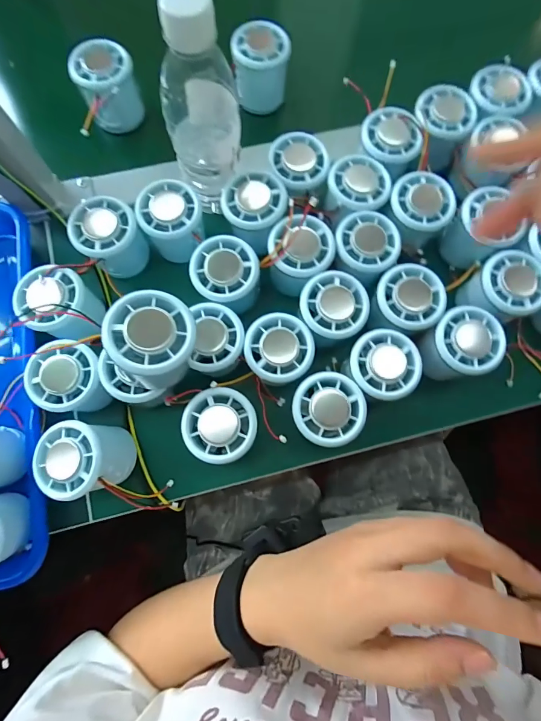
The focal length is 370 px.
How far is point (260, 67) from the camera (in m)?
0.37
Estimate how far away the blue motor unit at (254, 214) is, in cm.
34.5
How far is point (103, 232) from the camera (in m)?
0.32
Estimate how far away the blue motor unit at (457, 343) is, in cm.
32.9
